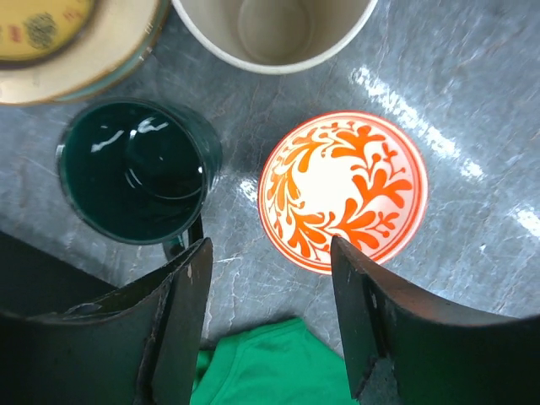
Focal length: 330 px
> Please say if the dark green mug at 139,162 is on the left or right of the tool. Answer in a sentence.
In this image, the dark green mug at 139,162 sits on the gripper's left.
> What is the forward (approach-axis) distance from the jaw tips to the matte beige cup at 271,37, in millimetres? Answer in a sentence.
In the pointing direction, the distance still to close between the jaws and the matte beige cup at 271,37 is 173 mm.
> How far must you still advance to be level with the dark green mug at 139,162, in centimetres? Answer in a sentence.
The approach depth from the fingertips to the dark green mug at 139,162 is about 11.7 cm.
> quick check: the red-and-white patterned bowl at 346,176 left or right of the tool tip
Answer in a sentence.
The red-and-white patterned bowl at 346,176 lies to the gripper's right.
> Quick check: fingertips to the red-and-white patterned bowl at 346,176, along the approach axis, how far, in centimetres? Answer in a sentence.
Measured along the approach axis, the fingertips are short of the red-and-white patterned bowl at 346,176 by 10.3 cm.
